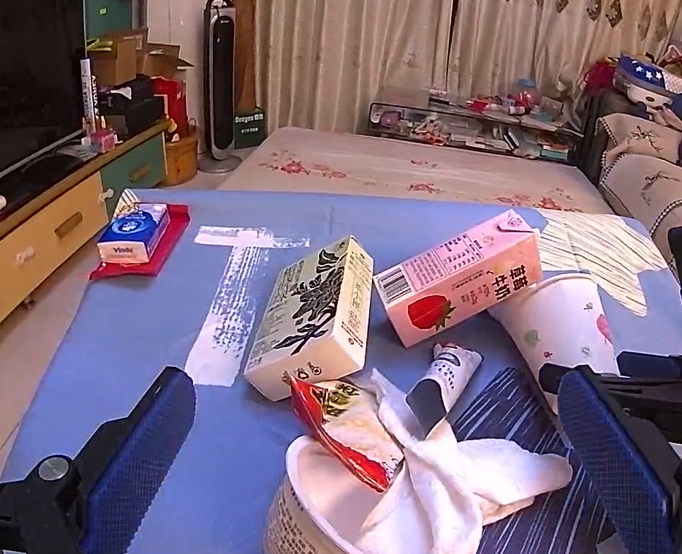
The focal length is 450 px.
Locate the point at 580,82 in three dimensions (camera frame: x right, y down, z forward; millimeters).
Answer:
(1513, -1227, 2370)

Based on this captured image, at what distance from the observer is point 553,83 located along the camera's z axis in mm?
2474

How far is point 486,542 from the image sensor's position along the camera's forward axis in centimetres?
20.9

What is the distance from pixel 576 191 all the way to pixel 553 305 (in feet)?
6.700

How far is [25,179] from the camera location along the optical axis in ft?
4.455

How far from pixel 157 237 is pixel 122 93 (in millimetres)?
1741

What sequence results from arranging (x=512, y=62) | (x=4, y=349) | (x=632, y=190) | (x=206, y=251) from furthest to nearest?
(x=512, y=62)
(x=632, y=190)
(x=4, y=349)
(x=206, y=251)

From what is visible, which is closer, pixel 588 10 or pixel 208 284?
pixel 208 284

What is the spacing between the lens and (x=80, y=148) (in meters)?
1.615

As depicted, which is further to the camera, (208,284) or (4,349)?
(4,349)

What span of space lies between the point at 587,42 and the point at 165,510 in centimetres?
303.2

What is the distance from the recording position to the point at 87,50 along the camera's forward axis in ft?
5.317

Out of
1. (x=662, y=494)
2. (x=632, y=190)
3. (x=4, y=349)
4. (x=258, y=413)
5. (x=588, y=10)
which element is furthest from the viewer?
(x=588, y=10)

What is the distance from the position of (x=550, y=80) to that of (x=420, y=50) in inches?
34.38

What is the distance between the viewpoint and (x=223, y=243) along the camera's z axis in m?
0.444

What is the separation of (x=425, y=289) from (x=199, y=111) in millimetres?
2413

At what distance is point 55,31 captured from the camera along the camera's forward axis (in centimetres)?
138.7

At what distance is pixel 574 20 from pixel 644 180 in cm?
134.1

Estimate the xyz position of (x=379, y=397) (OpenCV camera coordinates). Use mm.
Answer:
(21, 68, 246)

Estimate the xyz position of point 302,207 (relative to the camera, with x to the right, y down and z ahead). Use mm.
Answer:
(-42, -74, 483)

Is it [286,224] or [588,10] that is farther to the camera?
[588,10]

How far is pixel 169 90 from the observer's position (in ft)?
6.780

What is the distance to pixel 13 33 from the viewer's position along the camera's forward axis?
1180 mm
